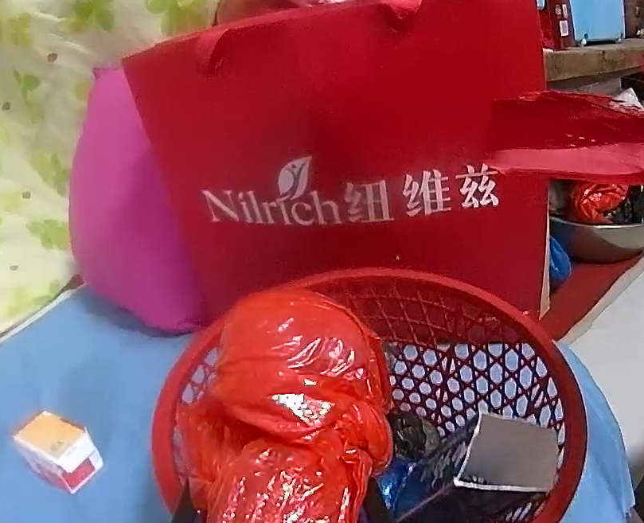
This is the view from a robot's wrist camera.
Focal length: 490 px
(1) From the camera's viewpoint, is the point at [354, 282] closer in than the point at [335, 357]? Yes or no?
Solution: no
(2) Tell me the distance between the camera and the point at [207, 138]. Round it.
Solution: about 39 cm
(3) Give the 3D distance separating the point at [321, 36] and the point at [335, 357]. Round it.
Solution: about 27 cm
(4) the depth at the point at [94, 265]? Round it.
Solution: about 63 cm
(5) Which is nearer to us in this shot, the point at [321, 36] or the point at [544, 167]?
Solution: the point at [544, 167]
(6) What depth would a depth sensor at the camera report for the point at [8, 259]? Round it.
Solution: about 84 cm
